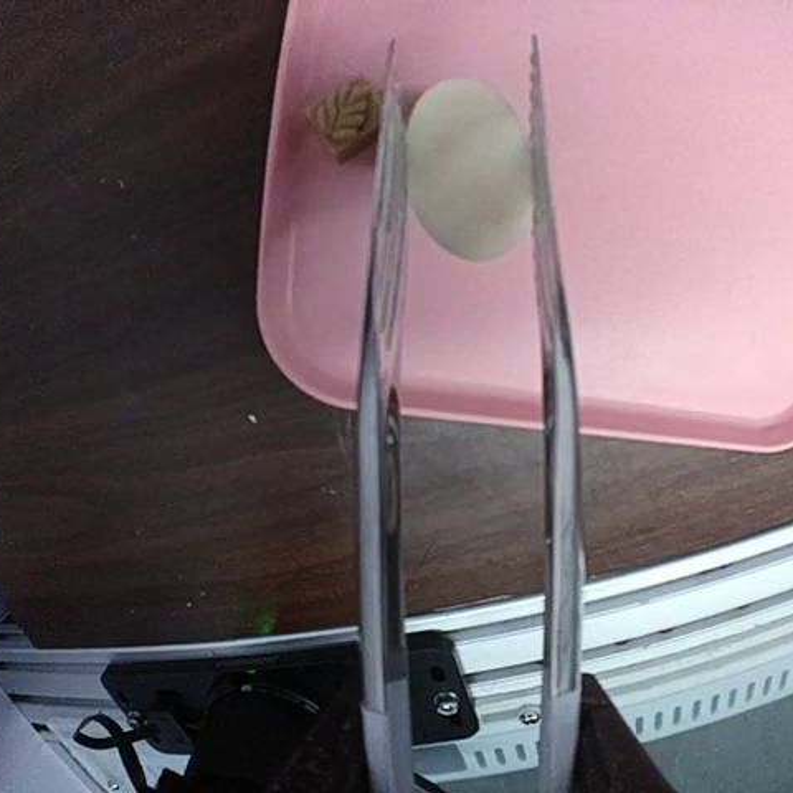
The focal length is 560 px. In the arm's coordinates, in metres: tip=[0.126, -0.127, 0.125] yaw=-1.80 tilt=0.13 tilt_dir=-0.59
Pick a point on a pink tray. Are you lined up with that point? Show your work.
Pink tray: pixel (724, 131)
Going straight down, the gripper lands at: (457, 460)
Offset right in the image ~ 0.094 m
Offset up in the image ~ 0.124 m
Image right, in the arm's axes = (cos(yaw), sin(yaw)) = (cos(-1.80), sin(-1.80)) = (-0.227, -0.974)
Image up, in the arm's axes = (-sin(yaw), cos(yaw)) = (0.974, -0.227)
Move = offset right * image right + offset up * image up = 0.094 * (-0.227, -0.974) + 0.124 * (0.974, -0.227) = (0.099, -0.120) m
New position = tip + move = (0.126, -0.127) + (0.099, -0.120) = (0.225, -0.247) m
Distance to move = sqrt(0.099**2 + (-0.120)**2) = 0.156 m
Lined up (within 0.02 m)? 0.156 >= 0.02, so no
